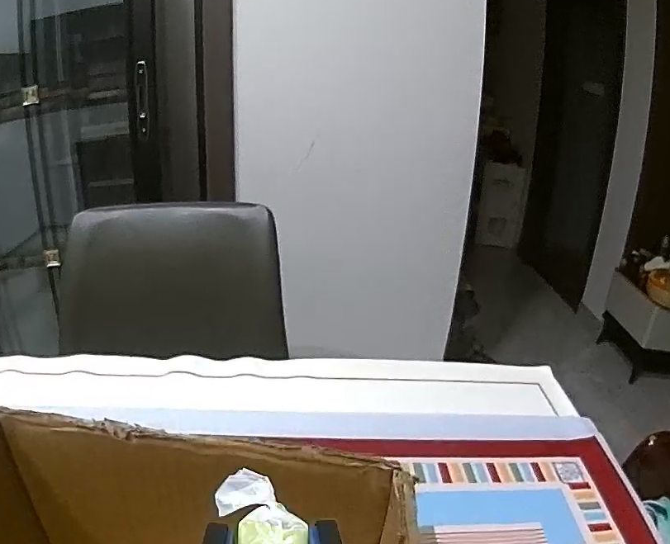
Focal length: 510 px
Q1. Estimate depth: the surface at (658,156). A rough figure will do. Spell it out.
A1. One thousand nine hundred eighty-six millimetres.

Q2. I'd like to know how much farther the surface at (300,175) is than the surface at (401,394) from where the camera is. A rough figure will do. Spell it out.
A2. Seven hundred eight millimetres.

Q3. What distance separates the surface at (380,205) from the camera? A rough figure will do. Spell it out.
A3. One thousand two hundred eighty-six millimetres.

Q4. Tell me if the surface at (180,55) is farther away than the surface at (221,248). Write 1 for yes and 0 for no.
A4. 1

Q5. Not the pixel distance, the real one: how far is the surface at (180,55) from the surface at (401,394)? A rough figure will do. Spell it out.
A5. One thousand sixty-six millimetres.

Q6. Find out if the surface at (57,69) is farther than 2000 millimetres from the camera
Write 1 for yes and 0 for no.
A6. 0

